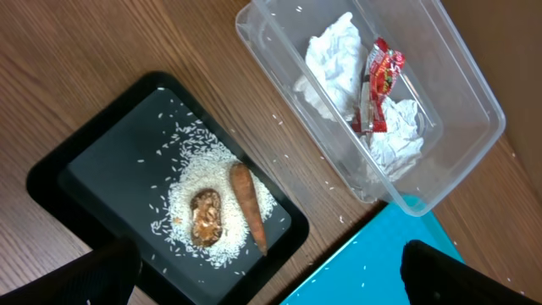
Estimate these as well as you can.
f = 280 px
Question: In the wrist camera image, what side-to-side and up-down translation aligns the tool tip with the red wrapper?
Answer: right 6.2 inches, then up 0.6 inches

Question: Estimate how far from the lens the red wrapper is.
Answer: 14.9 inches

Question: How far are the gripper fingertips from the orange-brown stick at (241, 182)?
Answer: 9.3 inches

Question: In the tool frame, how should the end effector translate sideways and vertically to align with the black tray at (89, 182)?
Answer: left 8.2 inches, then down 3.7 inches

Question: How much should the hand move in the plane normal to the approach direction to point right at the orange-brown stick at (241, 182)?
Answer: left 1.4 inches, then down 4.1 inches

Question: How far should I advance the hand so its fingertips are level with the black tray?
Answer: 7.6 inches

